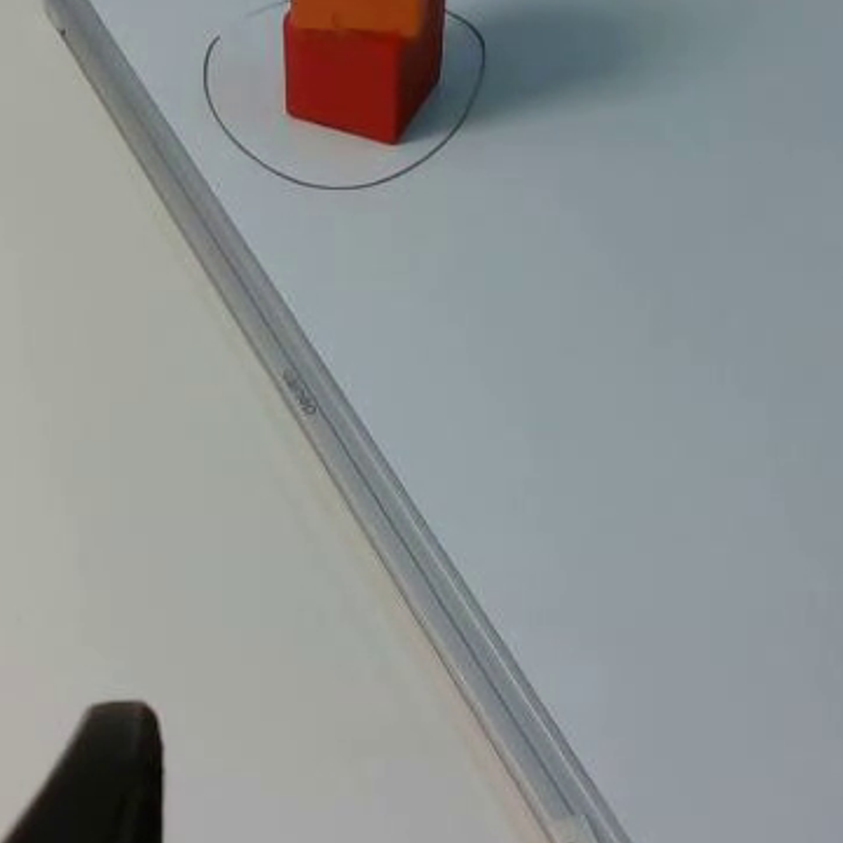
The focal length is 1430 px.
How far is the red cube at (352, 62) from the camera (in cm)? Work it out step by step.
Physical size ≈ 6.4 cm
Opposite edges: (286, 62), (439, 62)
Size in the image = 439 - 286 = 153 px
Distance from the camera = focal length × physical size / size in the image = 1430 × 6.4 / 153 = 59.8 cm
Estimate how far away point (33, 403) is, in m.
0.518
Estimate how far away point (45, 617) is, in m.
0.458
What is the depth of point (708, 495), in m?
0.470
